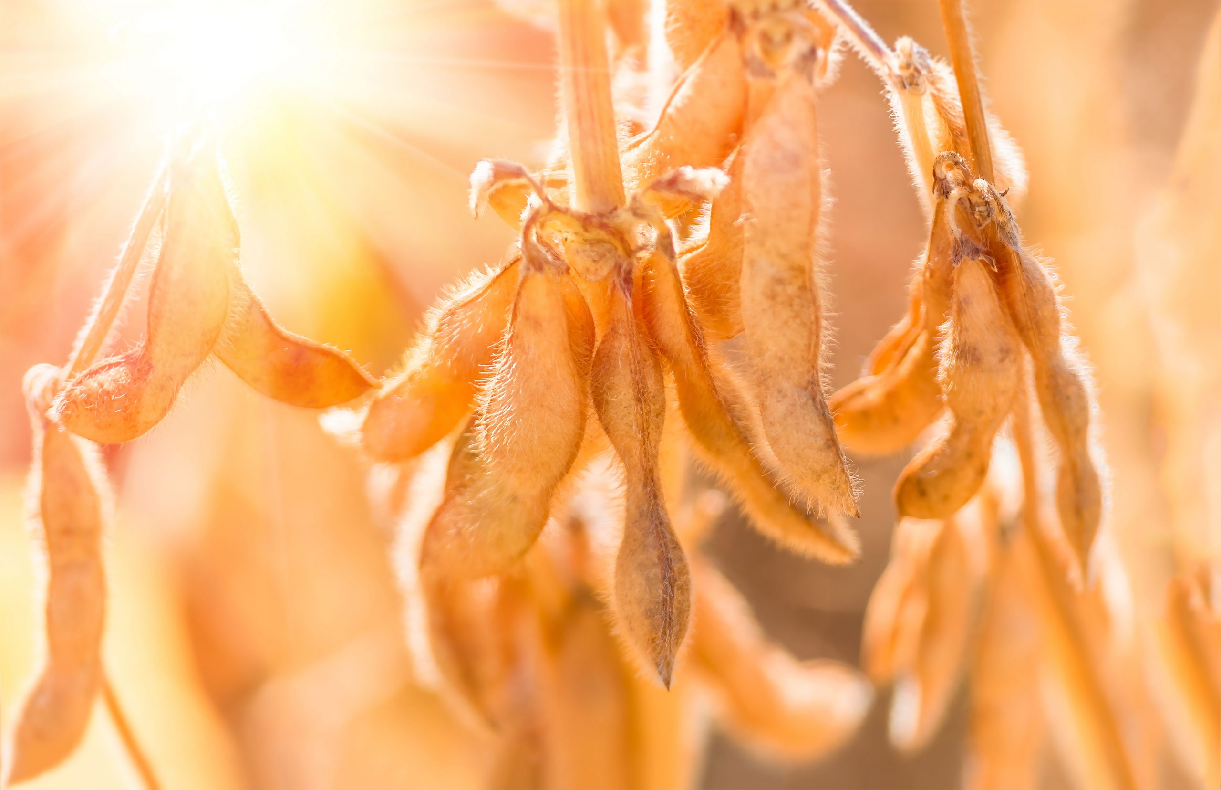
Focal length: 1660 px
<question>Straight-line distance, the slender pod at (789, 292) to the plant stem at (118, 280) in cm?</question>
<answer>Approximately 7.4 centimetres</answer>
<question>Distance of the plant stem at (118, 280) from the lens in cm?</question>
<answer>Approximately 18.4 centimetres</answer>
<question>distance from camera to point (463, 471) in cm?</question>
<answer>Approximately 19.1 centimetres</answer>
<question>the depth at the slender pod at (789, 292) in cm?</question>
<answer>Approximately 17.1 centimetres</answer>
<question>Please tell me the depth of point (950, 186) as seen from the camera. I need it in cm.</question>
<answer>Approximately 18.3 centimetres</answer>
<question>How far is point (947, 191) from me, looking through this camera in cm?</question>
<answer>Approximately 18.3 centimetres</answer>
